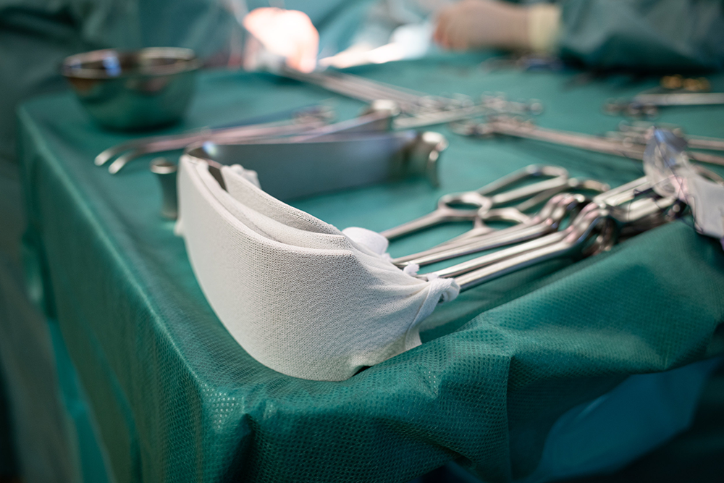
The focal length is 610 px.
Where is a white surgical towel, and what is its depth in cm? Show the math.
Position in the image: (297, 280)
Endpoints: (180, 208), (410, 347)
Span in pixels = sqrt((410 - 180)^2 + (347 - 208)^2) = 269 px
Physical span ≈ 11.7 cm
Depth = focal length * physical span / span in pixels = 610 * 11.7 / 269 = 26.5 cm
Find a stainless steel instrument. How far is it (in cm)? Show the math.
Position in the image: (484, 198)
Endpoints: (383, 234), (565, 171)
Span in pixels = sqrt((565 - 383)^2 + (234 - 171)^2) = 193 px
Physical span ≈ 12.7 cm
Depth = focal length * physical span / span in pixels = 610 * 12.7 / 193 = 40.1 cm
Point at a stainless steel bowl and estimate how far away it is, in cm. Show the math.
Position in the image: (134, 85)
Endpoints: (70, 83), (195, 86)
Span in pixels = sqrt((195 - 70)^2 + (86 - 83)^2) = 125 px
Physical span ≈ 11.1 cm
Depth = focal length * physical span / span in pixels = 610 * 11.1 / 125 = 54.2 cm
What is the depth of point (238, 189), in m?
0.294
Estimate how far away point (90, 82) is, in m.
0.507
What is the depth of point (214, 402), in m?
0.247
